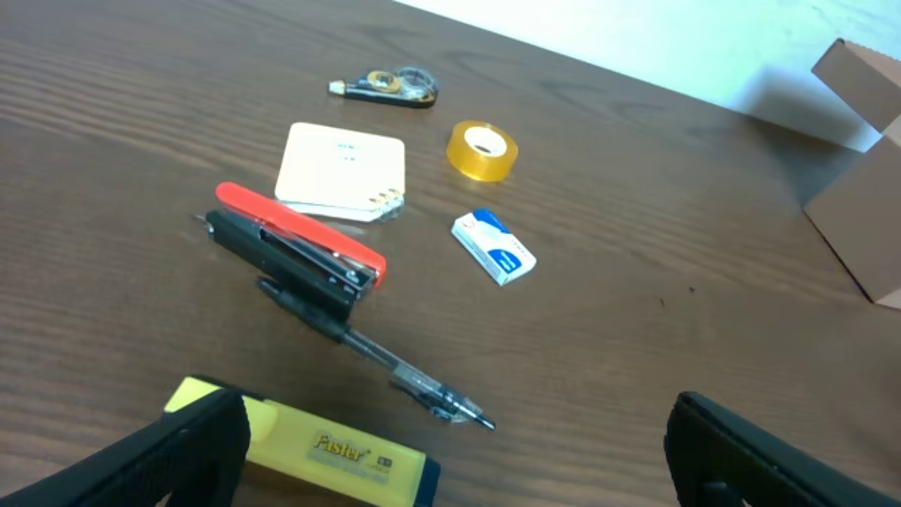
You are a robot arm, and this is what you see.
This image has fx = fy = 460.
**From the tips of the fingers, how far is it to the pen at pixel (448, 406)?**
The gap from the gripper tips to the pen at pixel (448, 406) is around 13.8 cm.

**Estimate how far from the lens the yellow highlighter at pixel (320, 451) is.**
The range from the camera to the yellow highlighter at pixel (320, 451) is 19.0 cm.

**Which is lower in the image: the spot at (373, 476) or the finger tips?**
In the image, the spot at (373, 476) appears lower than the finger tips.

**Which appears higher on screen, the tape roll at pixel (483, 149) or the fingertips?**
In the image, the tape roll at pixel (483, 149) appears higher than the fingertips.

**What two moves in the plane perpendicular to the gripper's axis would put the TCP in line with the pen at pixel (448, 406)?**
To center the pen at pixel (448, 406) on the tool axis, the gripper moves 0.2 cm to the left and 9.6 cm down.

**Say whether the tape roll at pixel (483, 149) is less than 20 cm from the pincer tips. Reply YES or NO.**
NO

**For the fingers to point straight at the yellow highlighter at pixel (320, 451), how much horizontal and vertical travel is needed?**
Pointing the fingers straight at the yellow highlighter at pixel (320, 451) calls for a shift of 5.5 cm to the left and 8.5 cm down.

